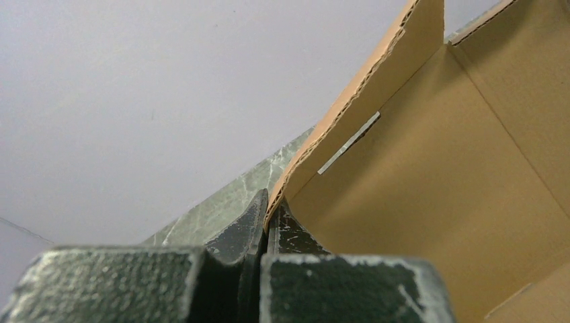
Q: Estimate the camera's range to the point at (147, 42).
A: approx. 443 mm
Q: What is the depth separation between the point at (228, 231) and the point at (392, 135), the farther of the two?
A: approx. 143 mm
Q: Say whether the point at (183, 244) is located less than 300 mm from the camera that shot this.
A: no
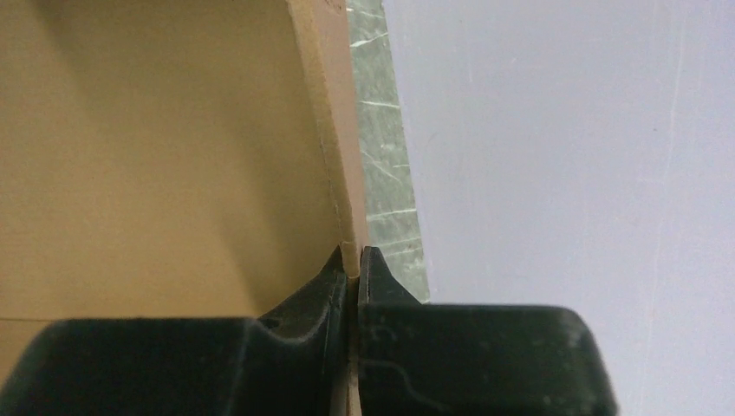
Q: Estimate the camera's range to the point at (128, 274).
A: approx. 204 mm
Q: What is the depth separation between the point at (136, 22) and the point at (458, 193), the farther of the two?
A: approx. 339 mm
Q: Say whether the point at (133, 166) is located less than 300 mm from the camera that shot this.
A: yes
